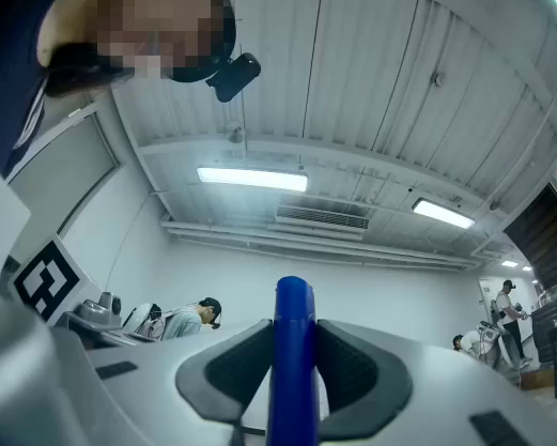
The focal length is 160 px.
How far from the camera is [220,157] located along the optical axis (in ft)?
6.18

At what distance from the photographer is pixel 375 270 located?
97.50 inches

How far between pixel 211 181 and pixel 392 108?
2004 mm

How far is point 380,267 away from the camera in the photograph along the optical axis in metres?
2.50

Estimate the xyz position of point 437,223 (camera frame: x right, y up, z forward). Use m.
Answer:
(2.576, 0.059, 1.924)

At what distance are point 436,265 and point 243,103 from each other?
4.12m

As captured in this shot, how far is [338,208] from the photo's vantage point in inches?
85.56

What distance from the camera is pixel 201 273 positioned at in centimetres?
245.0

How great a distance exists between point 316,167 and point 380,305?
2273 mm

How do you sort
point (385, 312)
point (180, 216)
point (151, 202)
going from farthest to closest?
1. point (180, 216)
2. point (151, 202)
3. point (385, 312)

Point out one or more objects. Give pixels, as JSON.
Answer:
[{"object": "bottle", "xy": [295, 389]}]

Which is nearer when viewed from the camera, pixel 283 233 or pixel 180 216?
pixel 283 233

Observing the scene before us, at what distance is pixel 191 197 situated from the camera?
2.46 meters

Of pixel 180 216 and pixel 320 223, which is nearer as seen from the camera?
pixel 320 223

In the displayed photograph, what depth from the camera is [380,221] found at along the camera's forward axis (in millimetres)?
2203

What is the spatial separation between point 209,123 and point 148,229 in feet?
6.29

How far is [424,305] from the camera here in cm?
195.8

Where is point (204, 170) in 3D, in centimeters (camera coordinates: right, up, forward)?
(-80.2, 57.4, 166.9)
